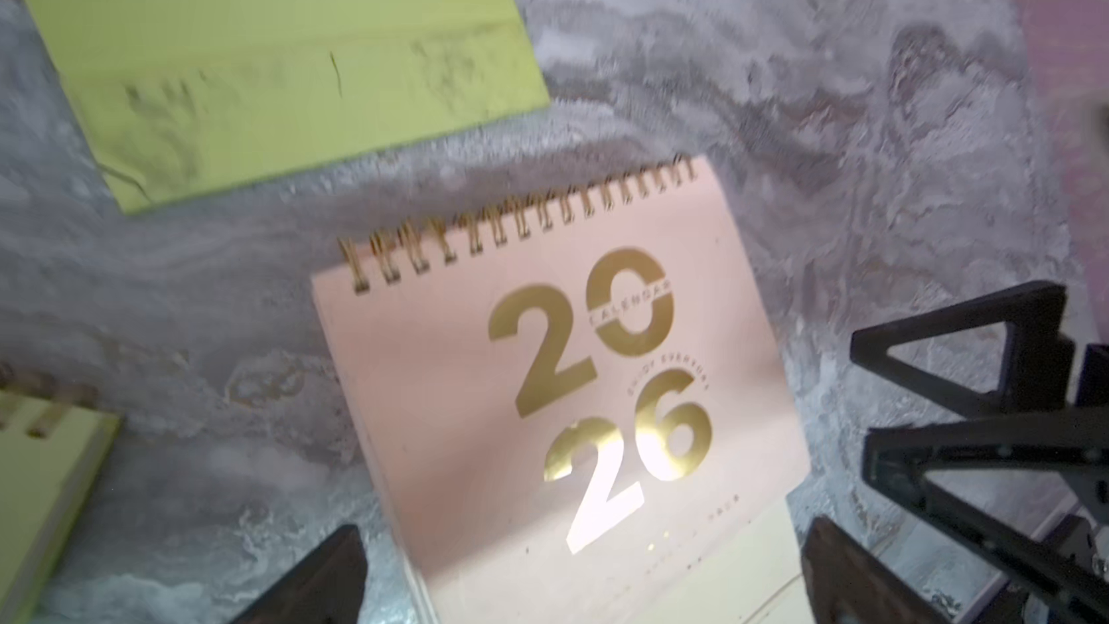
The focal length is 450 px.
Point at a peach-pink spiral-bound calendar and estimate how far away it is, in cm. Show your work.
Position in the image: (554, 349)
Edge pixels: (505, 203), (640, 611)
Apparent size = √((640 − 505)² + (611 − 203)²) = 430 px
True size ≈ 13.7 cm
Distance from the camera = focal length × true size ÷ apparent size = 450 × 13.7 ÷ 430 = 14.3 cm
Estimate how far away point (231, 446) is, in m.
0.14
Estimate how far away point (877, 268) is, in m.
0.29
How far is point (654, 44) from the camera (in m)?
0.23
